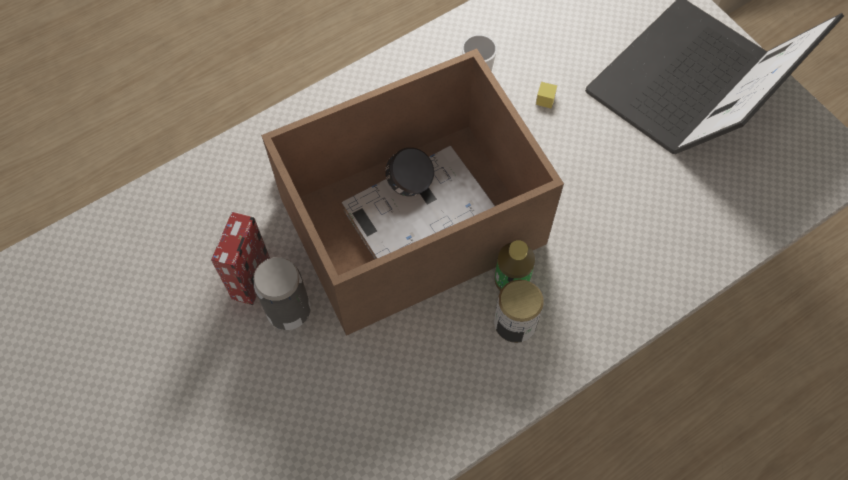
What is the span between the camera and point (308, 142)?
58.53 inches

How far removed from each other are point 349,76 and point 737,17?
1462 mm

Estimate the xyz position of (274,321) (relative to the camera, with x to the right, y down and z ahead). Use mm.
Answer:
(-254, 139, 1478)

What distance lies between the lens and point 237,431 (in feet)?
4.703

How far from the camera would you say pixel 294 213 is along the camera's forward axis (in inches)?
57.25

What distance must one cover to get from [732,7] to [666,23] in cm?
97.0

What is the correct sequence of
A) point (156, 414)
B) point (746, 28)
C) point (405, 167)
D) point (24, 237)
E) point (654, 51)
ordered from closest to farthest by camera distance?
point (156, 414) < point (405, 167) < point (654, 51) < point (24, 237) < point (746, 28)

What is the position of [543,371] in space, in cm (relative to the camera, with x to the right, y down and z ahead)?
(20.3, 22.3, 147.6)

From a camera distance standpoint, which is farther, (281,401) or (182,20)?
(182,20)

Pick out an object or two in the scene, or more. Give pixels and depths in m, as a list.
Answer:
- block (546, 94): 1.688 m
- jar (282, 293): 1.385 m

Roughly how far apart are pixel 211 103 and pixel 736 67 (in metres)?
1.461

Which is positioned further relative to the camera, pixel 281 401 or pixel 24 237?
pixel 24 237

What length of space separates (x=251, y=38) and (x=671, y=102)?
1.398 meters

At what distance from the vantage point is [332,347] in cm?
149.7

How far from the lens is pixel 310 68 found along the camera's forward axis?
8.420 ft

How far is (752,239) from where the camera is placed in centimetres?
158.5

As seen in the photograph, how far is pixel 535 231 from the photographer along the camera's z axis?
1503 mm

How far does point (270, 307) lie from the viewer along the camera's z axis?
1417 mm
